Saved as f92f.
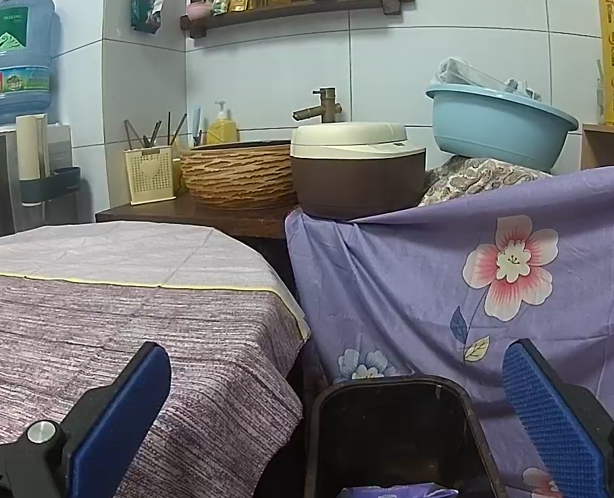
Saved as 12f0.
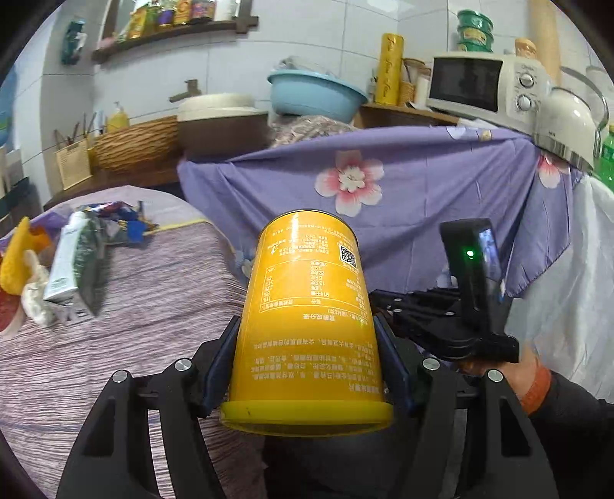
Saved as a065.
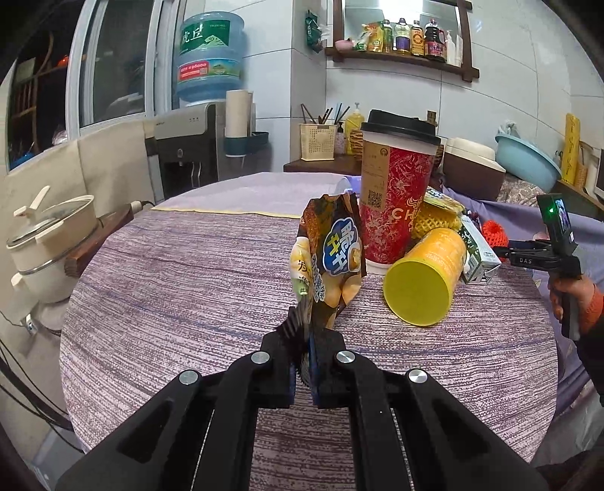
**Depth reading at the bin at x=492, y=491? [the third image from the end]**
roughly 35.6 centimetres

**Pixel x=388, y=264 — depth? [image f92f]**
roughly 71.7 centimetres

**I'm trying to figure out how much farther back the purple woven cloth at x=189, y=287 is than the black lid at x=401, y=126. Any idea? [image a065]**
roughly 6.4 centimetres

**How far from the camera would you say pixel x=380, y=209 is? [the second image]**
roughly 51.1 centimetres

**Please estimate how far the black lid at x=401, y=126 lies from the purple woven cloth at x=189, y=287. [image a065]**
roughly 27.6 centimetres

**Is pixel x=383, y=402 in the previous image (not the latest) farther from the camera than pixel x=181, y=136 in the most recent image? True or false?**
false

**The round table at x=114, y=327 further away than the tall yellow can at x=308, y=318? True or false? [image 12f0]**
true

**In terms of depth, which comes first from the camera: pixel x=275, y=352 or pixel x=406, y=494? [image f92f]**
pixel x=275, y=352

